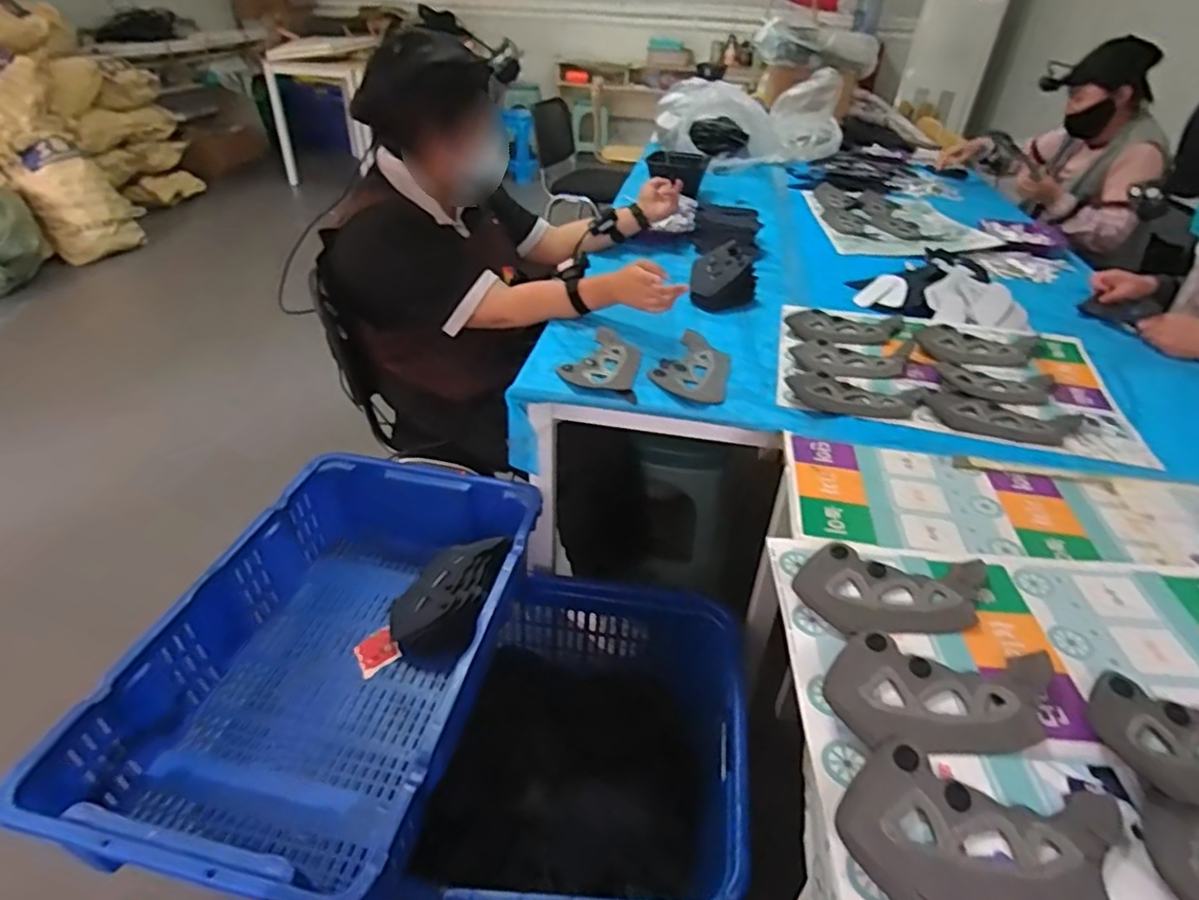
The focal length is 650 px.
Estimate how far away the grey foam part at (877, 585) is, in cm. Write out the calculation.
Endpoints: (792, 582), (977, 606)
Actual size ≈ 19.9 cm
Apparent size = √((977 - 792)² + (606 - 582)²) = 187 px
Depth = focal length · actual size / apparent size = 650 · 19.9 / 187 = 69.2 cm
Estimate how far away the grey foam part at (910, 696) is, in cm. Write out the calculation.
Endpoints: (822, 682), (1039, 706)
Actual size ≈ 19.7 cm
Apparent size = √((1039 - 822)² + (706 - 682)²) = 218 px
Depth = focal length · actual size / apparent size = 650 · 19.7 / 218 = 58.7 cm
